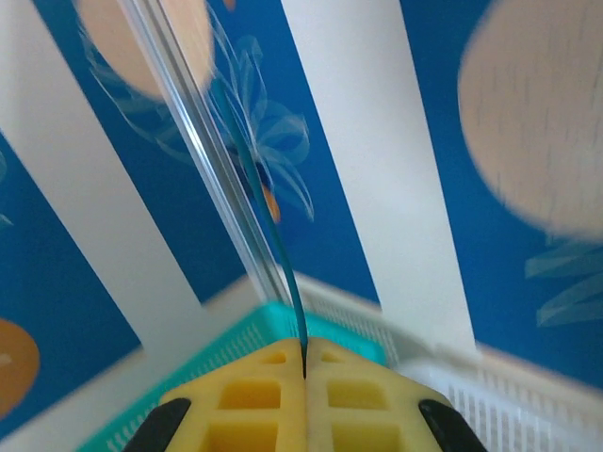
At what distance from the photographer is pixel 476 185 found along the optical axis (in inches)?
10.86

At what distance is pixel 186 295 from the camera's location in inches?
24.21

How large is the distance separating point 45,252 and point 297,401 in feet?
1.81

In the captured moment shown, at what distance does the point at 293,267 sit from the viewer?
61.8cm

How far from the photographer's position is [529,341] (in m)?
0.31

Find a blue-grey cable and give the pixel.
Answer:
[275,236]

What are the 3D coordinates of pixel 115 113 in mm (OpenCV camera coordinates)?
(-263, -161, 525)

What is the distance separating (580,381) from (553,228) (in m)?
0.14

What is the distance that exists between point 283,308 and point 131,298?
23.4cm

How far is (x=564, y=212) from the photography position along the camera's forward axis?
23.5cm

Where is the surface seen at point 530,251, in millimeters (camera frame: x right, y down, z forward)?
(169, 19, 268)

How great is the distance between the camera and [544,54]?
0.20 m

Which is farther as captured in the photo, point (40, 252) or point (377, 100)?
point (40, 252)

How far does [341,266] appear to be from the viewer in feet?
1.61

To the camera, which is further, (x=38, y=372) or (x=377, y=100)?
(x=38, y=372)

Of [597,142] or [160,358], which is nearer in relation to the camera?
[597,142]

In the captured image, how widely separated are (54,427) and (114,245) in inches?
10.73

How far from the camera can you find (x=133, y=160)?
0.55m
